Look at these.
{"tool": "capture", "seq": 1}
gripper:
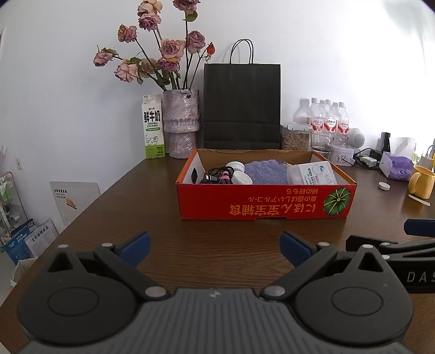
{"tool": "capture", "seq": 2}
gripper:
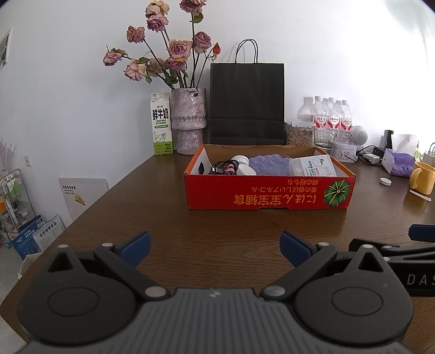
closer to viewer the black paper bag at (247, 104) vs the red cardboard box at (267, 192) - the red cardboard box
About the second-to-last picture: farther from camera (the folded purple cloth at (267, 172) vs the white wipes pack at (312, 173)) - the folded purple cloth
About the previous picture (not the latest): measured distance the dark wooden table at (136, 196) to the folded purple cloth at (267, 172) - 30.2 centimetres
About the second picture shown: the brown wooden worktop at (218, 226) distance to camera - 33.1 centimetres
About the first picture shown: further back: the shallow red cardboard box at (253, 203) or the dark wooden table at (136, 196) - the dark wooden table
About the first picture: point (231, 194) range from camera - 32.6 centimetres
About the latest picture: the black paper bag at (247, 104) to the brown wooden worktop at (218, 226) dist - 46.9 centimetres
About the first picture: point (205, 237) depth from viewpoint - 31.0 centimetres
